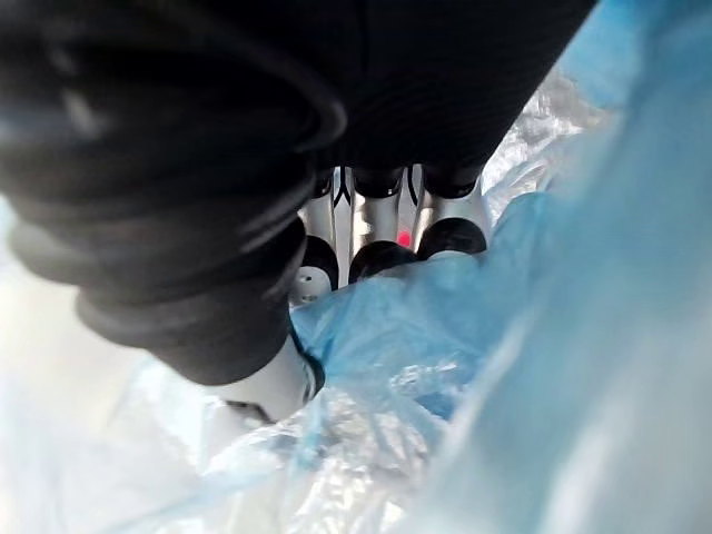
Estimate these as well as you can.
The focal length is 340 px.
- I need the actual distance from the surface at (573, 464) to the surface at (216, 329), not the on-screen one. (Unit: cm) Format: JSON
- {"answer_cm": 16.0}
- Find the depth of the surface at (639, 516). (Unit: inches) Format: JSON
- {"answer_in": 4.4}
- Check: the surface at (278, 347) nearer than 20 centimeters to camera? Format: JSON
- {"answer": true}
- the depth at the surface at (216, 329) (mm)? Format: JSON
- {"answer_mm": 66}
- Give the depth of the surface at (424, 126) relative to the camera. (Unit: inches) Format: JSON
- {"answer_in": 2.7}
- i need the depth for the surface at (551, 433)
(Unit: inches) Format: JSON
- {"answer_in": 6.0}
